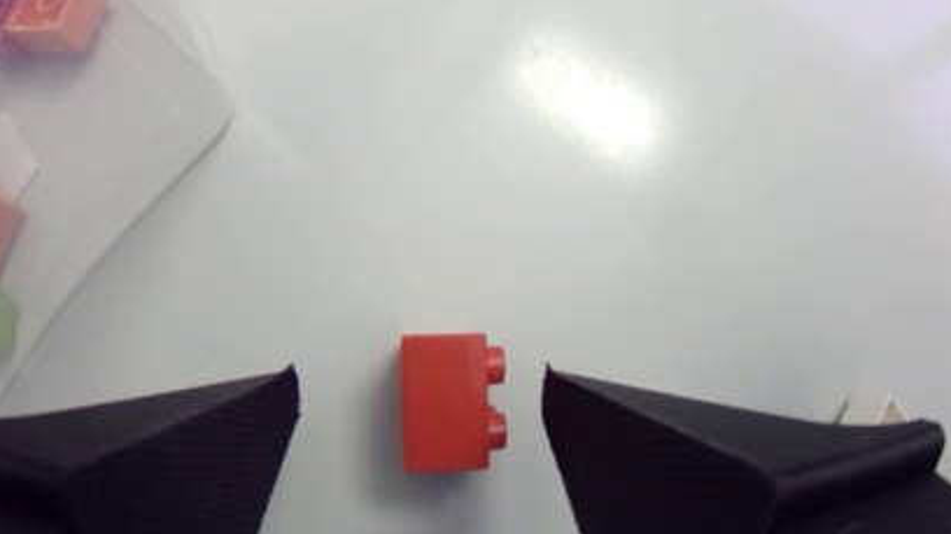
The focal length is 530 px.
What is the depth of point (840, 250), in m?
0.150
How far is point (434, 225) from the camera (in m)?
0.153
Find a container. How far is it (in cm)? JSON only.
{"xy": [138, 75], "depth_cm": 16.1}
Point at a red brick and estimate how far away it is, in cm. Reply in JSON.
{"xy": [451, 406], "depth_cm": 11.3}
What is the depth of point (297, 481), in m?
0.139
